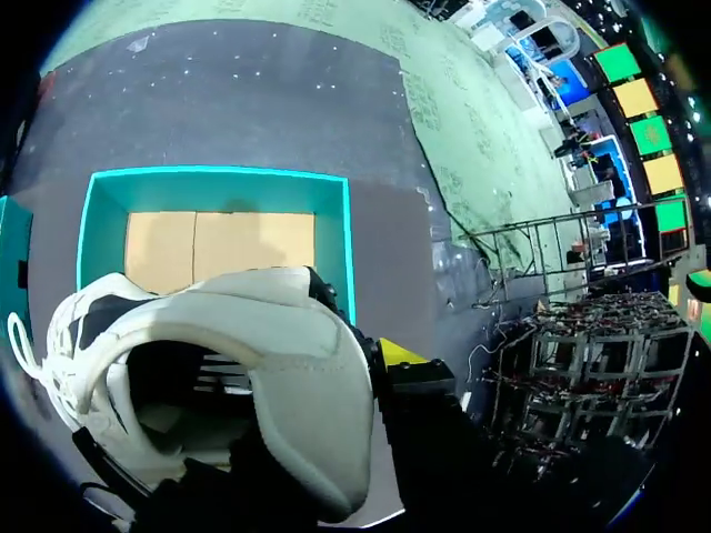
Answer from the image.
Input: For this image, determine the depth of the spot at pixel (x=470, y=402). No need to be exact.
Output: 163 cm.
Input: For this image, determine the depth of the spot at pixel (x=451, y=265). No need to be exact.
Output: 166 cm.
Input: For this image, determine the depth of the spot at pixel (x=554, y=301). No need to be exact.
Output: 248 cm.
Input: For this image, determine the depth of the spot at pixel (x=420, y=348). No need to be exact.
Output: 49 cm.
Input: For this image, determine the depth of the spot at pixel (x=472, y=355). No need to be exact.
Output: 168 cm.
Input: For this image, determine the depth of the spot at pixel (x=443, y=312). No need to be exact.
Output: 157 cm.
